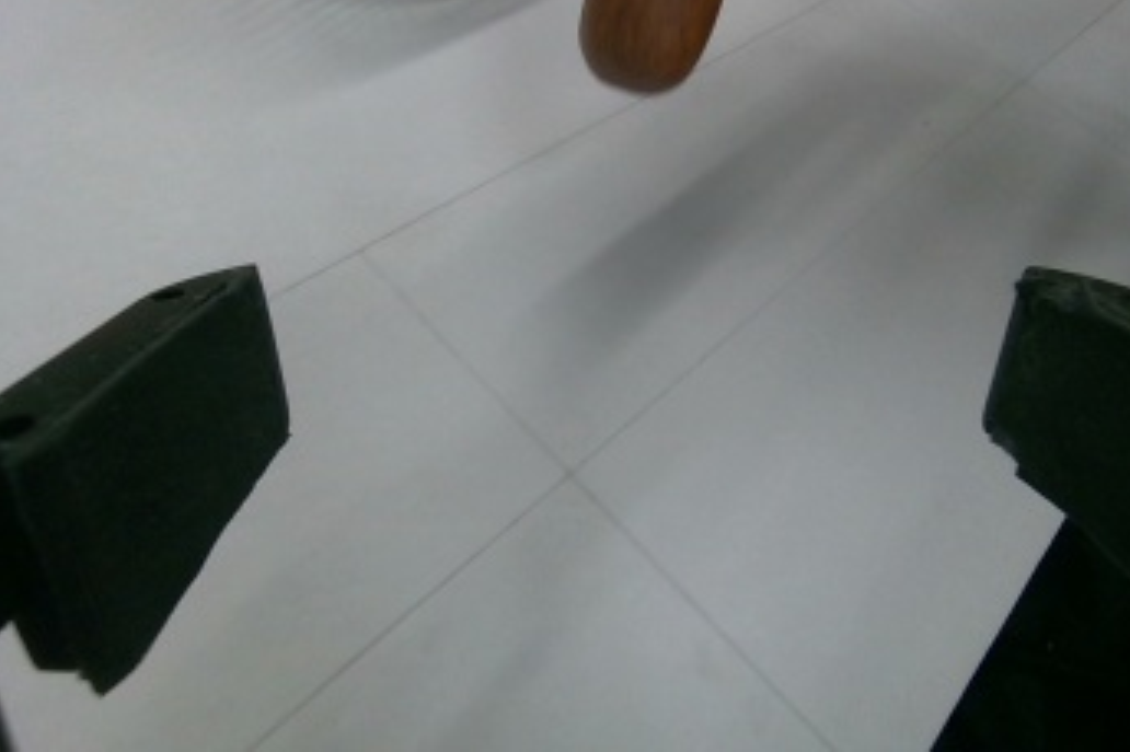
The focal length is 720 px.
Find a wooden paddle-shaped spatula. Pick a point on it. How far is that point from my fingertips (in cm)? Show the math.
Where the fingertips would meet: pixel (619, 327), depth: about 10.8 cm
Wooden paddle-shaped spatula: pixel (652, 4), depth: about 15.9 cm
Ahead = object depth - fingertip depth = 15.9 - 10.8 = 5.1 cm
Right of the fingertips: about 1.0 cm
Down from the fingertips: about -7.4 cm
Straight-line distance = sqrt(ahead^2 + right^2 + down^2) = sqrt(5.1^2 + 1.0^2 + (-7.4)^2) = 9.0 cm
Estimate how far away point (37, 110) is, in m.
0.218
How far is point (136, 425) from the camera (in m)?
0.063
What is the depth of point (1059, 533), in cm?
21.0
